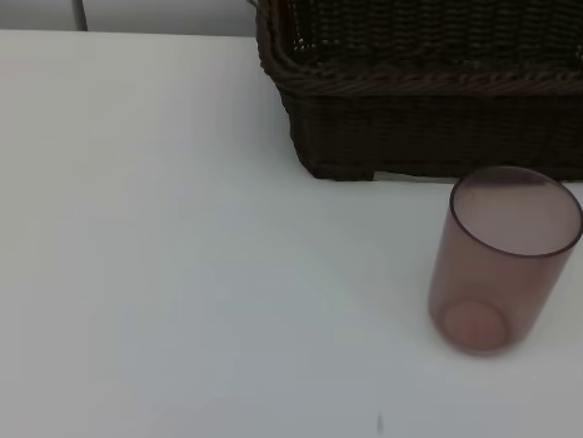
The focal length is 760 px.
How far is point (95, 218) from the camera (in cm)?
50.4
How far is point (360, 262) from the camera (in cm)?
49.1
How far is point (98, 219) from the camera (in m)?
0.503
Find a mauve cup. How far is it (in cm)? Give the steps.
Location: (513, 229)
Opposite edges: (449, 339), (538, 173)
Span in pixels = √((538 - 449)² + (339 - 173)²) = 188 px
Real span ≈ 10.5 cm
Depth = focal length · real span / span in pixels = 760 · 10.5 / 188 = 42.4 cm
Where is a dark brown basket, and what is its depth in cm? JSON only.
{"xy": [404, 76], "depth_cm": 45.8}
